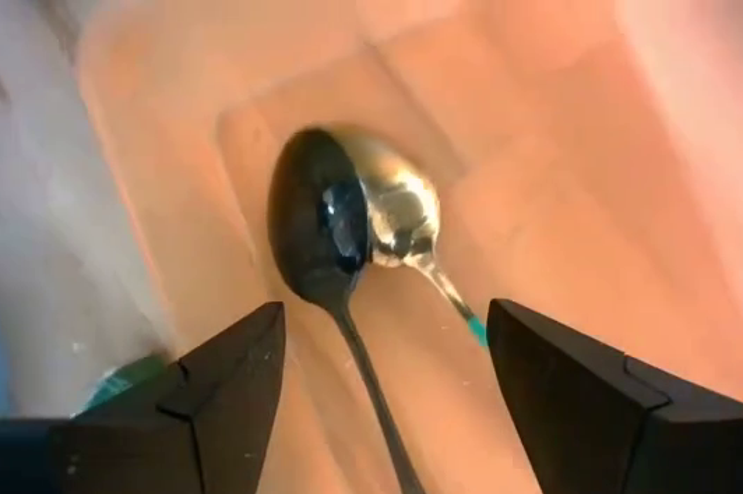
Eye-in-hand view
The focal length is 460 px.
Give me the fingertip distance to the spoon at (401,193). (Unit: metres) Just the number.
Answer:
0.069
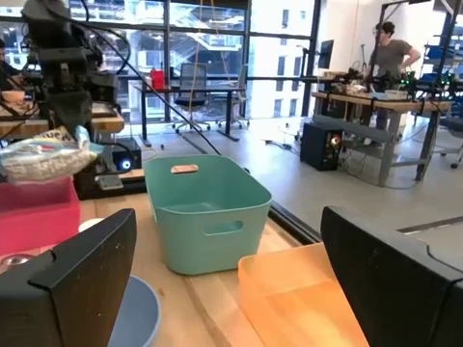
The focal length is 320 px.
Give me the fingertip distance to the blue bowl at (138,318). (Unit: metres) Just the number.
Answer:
0.305
